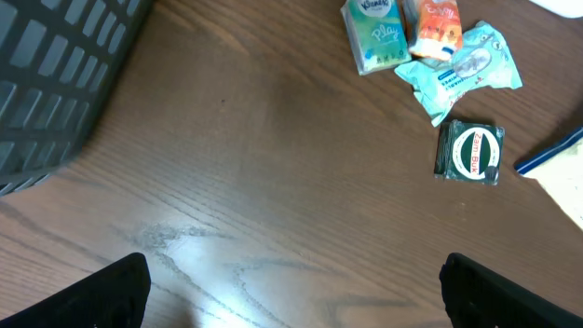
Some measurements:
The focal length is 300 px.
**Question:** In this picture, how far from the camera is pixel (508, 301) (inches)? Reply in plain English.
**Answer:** That's 2.6 inches.

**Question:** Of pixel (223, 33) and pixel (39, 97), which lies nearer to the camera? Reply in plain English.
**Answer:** Pixel (39, 97), it seems.

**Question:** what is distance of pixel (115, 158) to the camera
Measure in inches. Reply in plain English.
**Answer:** Maybe 11.9 inches.

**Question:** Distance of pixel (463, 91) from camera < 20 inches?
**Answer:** Yes.

